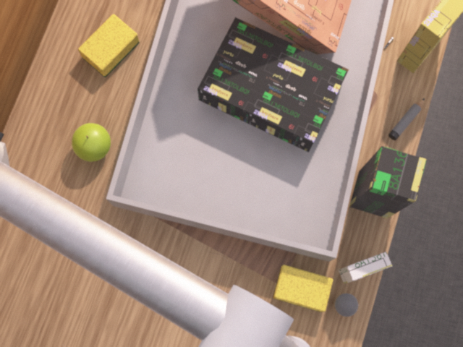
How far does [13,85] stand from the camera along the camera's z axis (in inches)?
50.97

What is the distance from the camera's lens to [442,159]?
1.925 metres

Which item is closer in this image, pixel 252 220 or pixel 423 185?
pixel 252 220

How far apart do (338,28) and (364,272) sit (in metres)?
0.447

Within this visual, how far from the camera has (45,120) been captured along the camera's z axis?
4.110 ft

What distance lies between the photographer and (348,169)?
1.193 meters

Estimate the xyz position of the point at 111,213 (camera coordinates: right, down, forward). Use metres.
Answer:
(-0.215, 0.072, 1.217)

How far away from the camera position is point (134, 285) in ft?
1.960

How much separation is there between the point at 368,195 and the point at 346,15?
0.361m

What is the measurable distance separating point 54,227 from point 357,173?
73.0 centimetres

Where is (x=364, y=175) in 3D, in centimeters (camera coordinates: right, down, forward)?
(22.6, 0.3, 115.2)

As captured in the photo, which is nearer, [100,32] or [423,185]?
[100,32]

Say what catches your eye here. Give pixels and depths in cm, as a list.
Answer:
- box [271, 84]: 119.8 cm

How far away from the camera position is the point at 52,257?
1.199 m

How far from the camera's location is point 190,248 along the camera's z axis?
1.205 m

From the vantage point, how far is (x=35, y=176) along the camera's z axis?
4.036 feet

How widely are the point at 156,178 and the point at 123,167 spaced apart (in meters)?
0.075

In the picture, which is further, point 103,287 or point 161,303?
point 103,287
